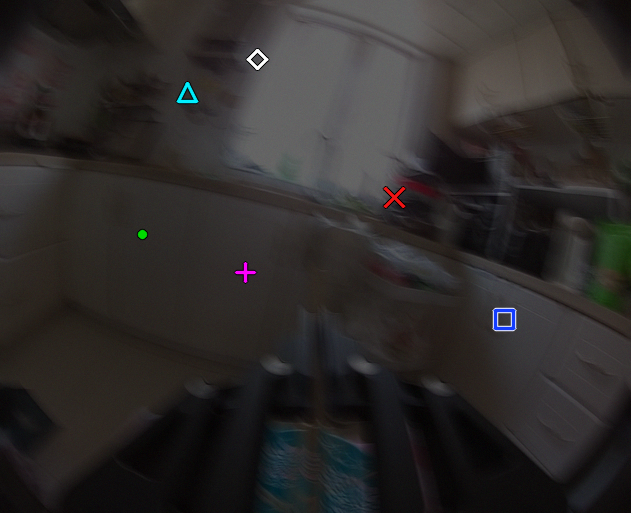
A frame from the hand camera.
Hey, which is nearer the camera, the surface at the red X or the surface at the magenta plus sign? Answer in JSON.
{"estimate": "surface at the magenta plus sign"}
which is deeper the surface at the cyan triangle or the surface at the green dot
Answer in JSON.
{"estimate": "surface at the cyan triangle"}
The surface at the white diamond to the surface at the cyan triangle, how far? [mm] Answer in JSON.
{"estimate_mm": 486}
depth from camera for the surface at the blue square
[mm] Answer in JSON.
{"estimate_mm": 655}
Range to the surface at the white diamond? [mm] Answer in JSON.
{"estimate_mm": 1133}
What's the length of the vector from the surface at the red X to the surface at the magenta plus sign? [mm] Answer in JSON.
{"estimate_mm": 918}
